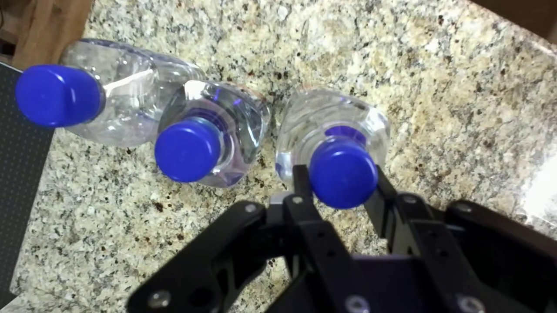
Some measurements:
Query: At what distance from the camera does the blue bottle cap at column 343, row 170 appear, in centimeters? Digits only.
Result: 13.9
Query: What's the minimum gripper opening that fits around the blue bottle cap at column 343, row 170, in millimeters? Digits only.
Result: 29
